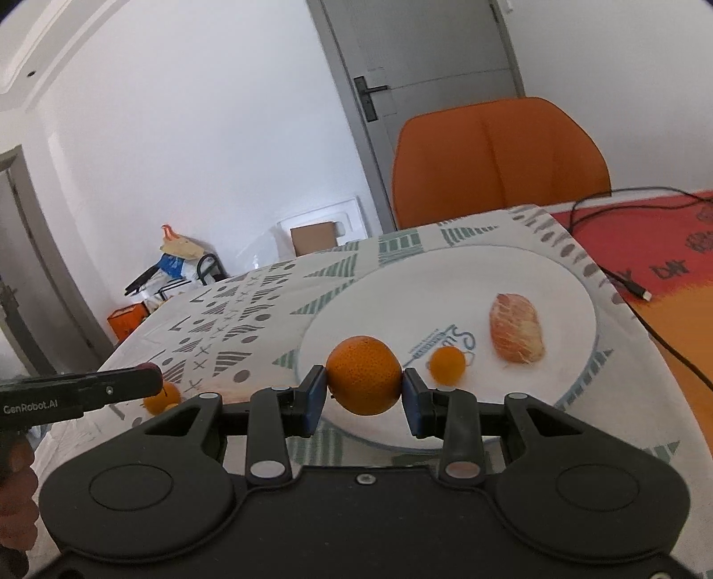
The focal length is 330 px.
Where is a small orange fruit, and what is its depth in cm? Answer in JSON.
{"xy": [447, 365], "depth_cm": 19.7}
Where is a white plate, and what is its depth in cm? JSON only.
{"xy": [557, 285], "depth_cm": 21.3}
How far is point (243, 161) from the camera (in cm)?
159.4
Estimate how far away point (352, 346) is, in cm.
13.4
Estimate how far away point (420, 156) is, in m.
0.629
